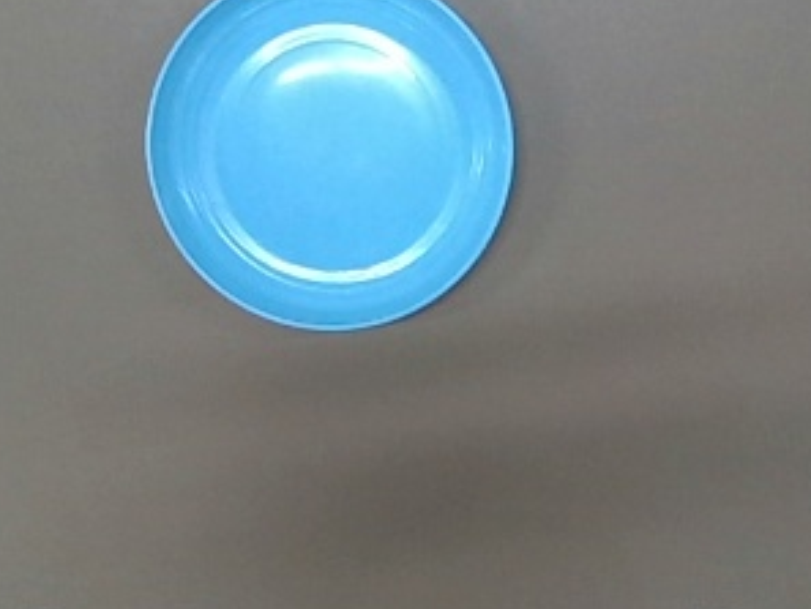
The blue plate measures 19.8cm across.
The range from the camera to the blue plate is 58.6cm.
